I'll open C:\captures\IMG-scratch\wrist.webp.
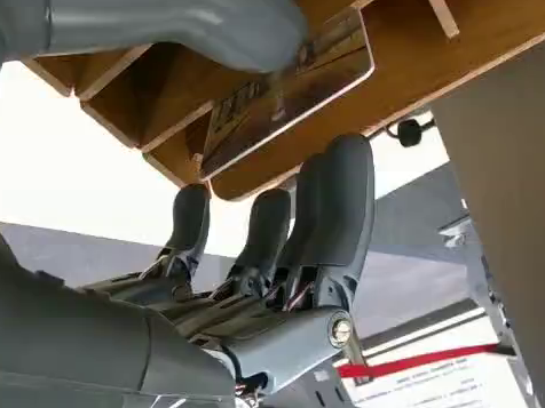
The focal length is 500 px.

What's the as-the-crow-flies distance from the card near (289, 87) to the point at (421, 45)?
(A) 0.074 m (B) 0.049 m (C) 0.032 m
(B)
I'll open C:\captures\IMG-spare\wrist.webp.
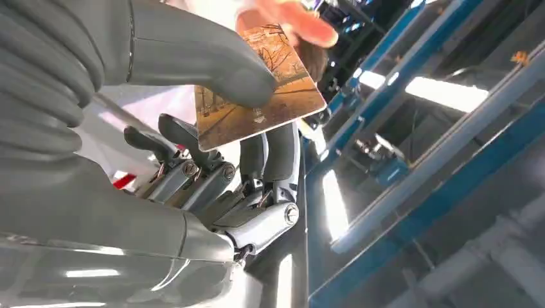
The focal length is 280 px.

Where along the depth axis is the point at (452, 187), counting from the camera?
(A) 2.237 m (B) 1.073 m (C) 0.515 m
(A)
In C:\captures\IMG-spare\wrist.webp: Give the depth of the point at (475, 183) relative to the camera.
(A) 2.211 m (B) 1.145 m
(A)
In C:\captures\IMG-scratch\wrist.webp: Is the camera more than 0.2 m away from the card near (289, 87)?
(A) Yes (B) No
(B)
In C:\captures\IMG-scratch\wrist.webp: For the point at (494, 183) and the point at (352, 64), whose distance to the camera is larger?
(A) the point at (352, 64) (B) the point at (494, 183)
(B)
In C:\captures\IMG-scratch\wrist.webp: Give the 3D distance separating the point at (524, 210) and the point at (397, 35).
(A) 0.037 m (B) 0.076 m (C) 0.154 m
(C)
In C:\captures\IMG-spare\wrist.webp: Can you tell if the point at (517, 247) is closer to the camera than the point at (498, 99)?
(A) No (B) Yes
(B)
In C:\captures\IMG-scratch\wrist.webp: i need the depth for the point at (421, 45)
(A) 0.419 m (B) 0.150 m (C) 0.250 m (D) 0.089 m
(B)
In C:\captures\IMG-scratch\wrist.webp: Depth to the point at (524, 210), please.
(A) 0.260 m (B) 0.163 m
(A)
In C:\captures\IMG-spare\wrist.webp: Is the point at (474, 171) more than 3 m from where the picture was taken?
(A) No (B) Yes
(A)
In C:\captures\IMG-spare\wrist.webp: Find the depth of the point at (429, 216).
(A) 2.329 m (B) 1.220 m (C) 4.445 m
(A)
